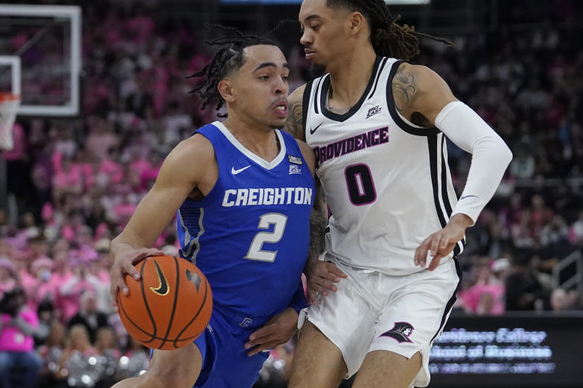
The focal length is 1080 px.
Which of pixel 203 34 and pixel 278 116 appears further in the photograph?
pixel 203 34

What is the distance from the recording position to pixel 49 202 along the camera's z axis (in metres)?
15.6

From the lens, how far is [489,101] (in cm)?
1974

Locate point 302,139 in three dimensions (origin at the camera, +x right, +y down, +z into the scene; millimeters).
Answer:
(55, -269, 5305)

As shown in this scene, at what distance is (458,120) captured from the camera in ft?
15.5

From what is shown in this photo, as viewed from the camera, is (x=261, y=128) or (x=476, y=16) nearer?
(x=261, y=128)

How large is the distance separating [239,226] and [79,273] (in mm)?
7861

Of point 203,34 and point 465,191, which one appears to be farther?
point 203,34

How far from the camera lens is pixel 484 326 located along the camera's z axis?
12.1 meters

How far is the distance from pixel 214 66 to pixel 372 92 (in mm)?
796

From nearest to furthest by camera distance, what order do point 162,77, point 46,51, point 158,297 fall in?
1. point 158,297
2. point 46,51
3. point 162,77

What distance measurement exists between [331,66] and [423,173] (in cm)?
69

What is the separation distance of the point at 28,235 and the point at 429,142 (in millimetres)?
9805

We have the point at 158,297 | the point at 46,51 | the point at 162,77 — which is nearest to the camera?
the point at 158,297

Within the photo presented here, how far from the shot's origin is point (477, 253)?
52.3ft

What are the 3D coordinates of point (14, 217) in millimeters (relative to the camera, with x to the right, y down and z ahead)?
(-3999, 335, 15609)

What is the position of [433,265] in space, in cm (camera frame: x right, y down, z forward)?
(61, 31, 458)

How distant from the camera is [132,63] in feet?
62.1

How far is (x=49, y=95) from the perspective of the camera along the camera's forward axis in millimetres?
12667

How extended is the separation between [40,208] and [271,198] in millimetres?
11516

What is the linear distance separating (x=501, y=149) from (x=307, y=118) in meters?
1.01

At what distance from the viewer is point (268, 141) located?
16.6ft

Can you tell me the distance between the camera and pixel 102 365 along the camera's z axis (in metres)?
11.4
